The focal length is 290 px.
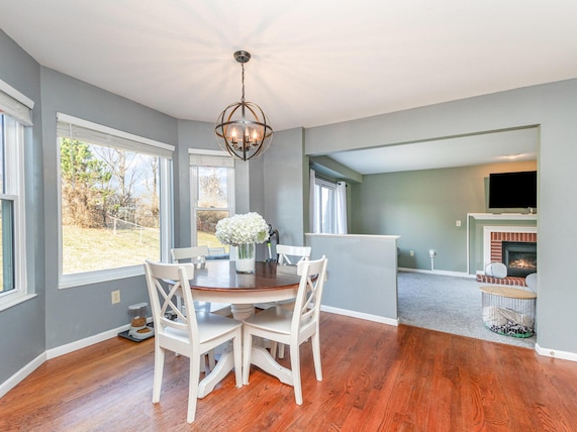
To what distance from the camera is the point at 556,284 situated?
8.41 feet

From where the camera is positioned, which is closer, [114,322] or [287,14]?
[287,14]

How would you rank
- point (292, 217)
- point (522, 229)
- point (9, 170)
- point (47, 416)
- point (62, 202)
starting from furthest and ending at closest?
point (522, 229) > point (292, 217) > point (62, 202) > point (9, 170) > point (47, 416)

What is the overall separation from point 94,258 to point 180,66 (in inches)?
77.7

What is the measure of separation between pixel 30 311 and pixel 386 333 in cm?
321

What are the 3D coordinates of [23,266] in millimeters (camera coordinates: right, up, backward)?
(-2062, -397, -2164)

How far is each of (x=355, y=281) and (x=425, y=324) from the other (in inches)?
35.8

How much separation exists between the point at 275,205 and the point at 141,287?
1.93 m

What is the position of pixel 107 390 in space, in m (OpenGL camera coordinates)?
(-1.27, -1.22, -1.96)

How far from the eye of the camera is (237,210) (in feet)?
12.5

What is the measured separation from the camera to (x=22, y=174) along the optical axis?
217 cm

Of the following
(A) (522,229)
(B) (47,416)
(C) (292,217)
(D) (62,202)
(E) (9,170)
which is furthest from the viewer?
(A) (522,229)

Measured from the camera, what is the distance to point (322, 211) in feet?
19.4

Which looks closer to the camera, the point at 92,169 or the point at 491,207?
the point at 92,169

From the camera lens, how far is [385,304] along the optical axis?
133 inches

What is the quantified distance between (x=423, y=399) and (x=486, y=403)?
0.39m

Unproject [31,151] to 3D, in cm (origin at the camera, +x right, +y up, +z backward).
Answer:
(-204, 51, -221)

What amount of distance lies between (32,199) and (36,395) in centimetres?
142

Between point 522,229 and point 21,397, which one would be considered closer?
point 21,397

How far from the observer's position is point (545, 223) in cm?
259

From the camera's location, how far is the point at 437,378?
2.20 metres

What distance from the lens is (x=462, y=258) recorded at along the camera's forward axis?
610 centimetres

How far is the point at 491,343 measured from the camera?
2.85 m
